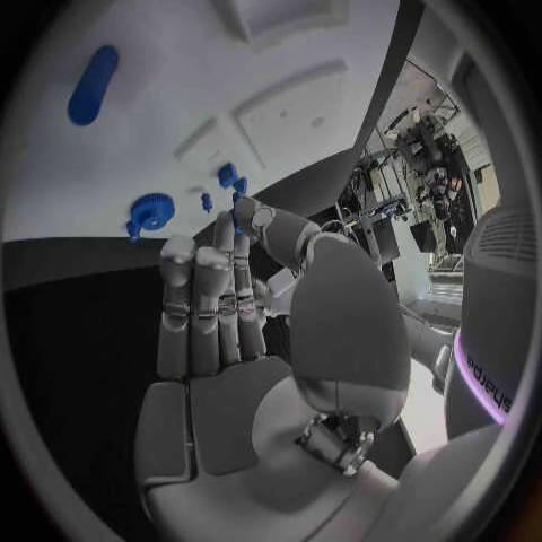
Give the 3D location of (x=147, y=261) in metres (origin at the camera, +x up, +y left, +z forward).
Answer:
(0.018, 0.326, 0.339)

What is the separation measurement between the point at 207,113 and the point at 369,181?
5.035 ft

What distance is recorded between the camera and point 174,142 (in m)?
0.11

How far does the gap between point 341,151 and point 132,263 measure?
51.8cm

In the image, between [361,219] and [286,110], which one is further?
[361,219]

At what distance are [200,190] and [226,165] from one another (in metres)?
0.06

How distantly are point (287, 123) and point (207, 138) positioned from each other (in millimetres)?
86

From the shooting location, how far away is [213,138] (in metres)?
0.12

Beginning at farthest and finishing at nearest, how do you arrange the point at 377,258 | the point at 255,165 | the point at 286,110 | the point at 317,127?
the point at 377,258
the point at 255,165
the point at 317,127
the point at 286,110

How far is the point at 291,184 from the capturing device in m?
0.30

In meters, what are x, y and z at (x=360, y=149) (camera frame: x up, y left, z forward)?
(0.195, -0.190, 0.235)

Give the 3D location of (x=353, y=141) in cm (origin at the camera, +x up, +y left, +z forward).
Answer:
(17.8, -15.1, 20.2)

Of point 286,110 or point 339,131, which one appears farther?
point 339,131

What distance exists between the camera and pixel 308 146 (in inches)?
7.46

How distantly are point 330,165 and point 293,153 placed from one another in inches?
4.89

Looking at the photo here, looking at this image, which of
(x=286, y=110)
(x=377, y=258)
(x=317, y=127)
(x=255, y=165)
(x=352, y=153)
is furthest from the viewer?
(x=377, y=258)

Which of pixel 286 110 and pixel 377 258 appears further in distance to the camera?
pixel 377 258

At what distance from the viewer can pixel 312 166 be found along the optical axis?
0.25 metres

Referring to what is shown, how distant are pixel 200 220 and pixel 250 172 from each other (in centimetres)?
14.0

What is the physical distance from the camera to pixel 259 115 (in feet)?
0.38

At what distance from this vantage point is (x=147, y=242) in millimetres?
256

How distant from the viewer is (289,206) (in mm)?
421

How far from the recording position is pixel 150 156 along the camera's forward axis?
103 millimetres
